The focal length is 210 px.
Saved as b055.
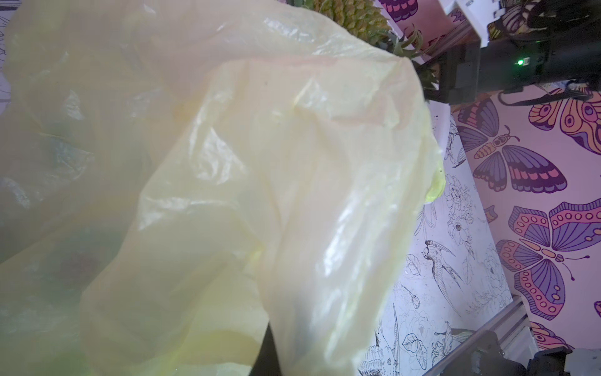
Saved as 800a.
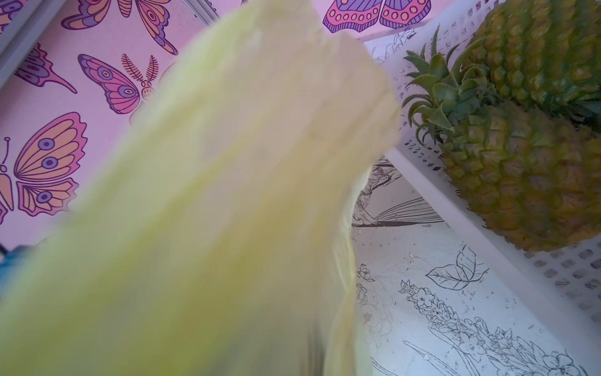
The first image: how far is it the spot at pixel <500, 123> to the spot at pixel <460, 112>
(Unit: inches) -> 4.4 in.
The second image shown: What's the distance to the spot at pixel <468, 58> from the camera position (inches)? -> 10.4 in.
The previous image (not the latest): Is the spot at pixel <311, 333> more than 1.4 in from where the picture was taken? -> Yes.
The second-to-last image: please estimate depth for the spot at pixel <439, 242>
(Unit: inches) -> 18.4 in.
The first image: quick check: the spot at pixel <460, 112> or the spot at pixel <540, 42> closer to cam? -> The spot at pixel <540, 42>.
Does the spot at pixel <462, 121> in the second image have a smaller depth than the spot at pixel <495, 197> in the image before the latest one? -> Yes.
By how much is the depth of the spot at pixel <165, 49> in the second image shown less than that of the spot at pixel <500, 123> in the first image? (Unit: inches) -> 3.4 in.
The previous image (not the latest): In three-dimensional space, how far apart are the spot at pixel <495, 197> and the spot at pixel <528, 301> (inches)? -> 10.4 in.
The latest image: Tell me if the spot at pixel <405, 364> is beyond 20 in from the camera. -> No.
